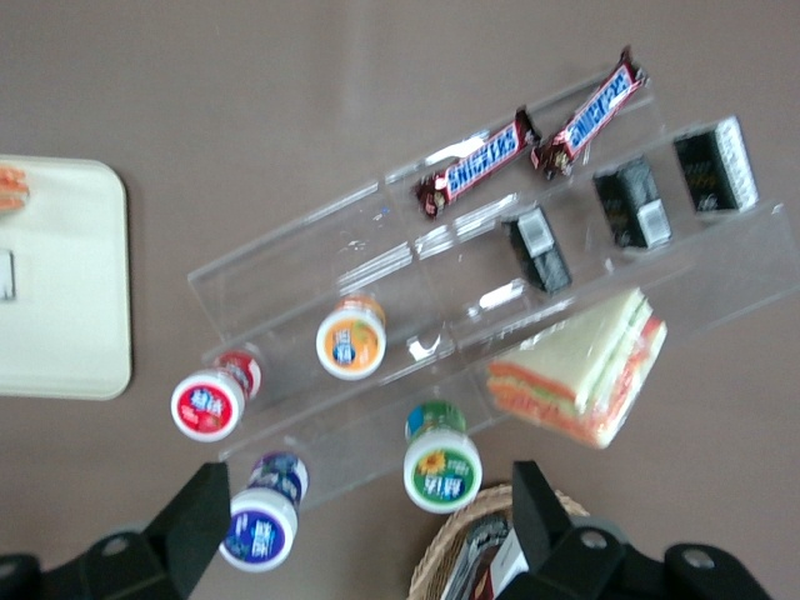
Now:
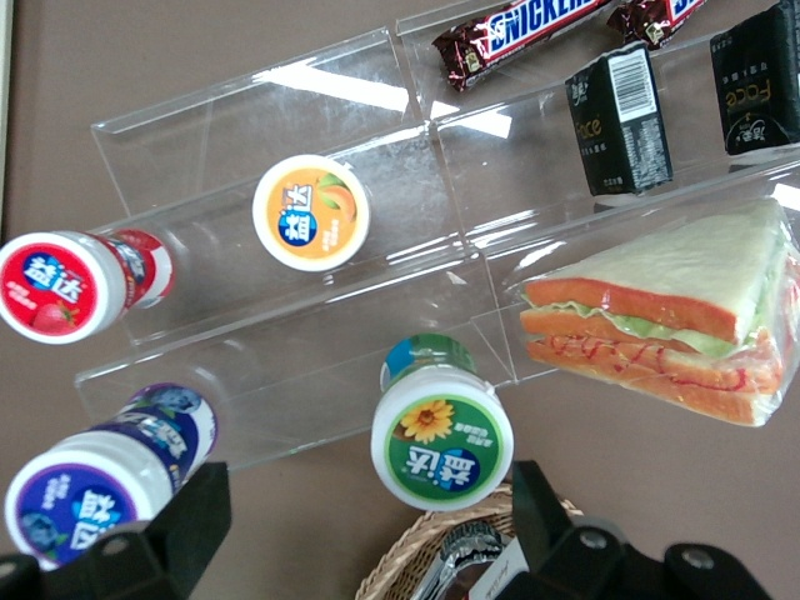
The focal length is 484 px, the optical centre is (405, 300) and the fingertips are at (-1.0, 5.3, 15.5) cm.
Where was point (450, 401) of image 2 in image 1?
[443, 449]
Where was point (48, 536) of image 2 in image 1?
[239, 548]
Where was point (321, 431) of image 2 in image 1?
[372, 470]
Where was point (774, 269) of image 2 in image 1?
[615, 352]
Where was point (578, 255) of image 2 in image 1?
[519, 337]
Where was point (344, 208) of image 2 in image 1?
[369, 337]
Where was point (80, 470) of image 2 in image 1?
[252, 511]
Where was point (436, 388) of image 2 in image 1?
[435, 443]
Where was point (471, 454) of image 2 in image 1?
[459, 476]
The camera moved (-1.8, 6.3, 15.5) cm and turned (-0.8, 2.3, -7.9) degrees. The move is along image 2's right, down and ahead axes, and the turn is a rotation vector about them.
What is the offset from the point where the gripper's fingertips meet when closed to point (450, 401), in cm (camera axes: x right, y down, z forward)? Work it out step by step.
Same point in image 1: (443, 449)
Lens distortion: small
With the camera's turn undone = (443, 449) rotated by (0.8, -2.3, 7.9) degrees = (403, 444)
Parallax in x = 403 - 450 = -47 px
Pixels from centre = 403 - 405 = -2 px
Depth = (focal length * move right - pixels from centre * move ahead) / parallax = (484 * (-1.8) - (-2) * 15.5) / (-47) = (-871.2 - (-31)) / (-47) = -840.2 / (-47) = 17.9 cm
Right of the camera = (x - centre x) * depth / focal length = (450 - 405) * 17.9 / 484 = 1.7 cm
Down from the camera = (y - centre y) * depth / focal length = (401 - 300) * 17.9 / 484 = 3.7 cm
Offset = (right, down, depth) - fingertips = (1.7, 3.7, 17.9) - (-1.0, 5.3, 15.5) = (2.7, -1.6, 2.4) cm
Would closing now pinch that exact spot? no
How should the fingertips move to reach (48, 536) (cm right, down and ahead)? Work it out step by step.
Same point in image 1: (239, 548)
Lens distortion: small
With the camera's turn undone = (239, 548) rotated by (0.8, -2.3, 7.9) degrees = (186, 517)
Parallax in x = 186 - 48 = 138 px
Pixels from centre = 186 - 405 = -219 px
Depth = (focal length * move right - pixels from centre * move ahead) / parallax = (484 * (-1.8) - (-219) * 15.5) / 138 = (-871.2 - (-3394.5)) / 138 = 2523.3 / 138 = 18.3 cm
Right of the camera: about -13.7 cm
Down from the camera: about 9.1 cm
Offset = (right, down, depth) - fingertips = (-13.7, 9.1, 18.3) - (-1.0, 5.3, 15.5) = (-12.7, 3.8, 2.8) cm
Would closing now pinch that exact spot? no
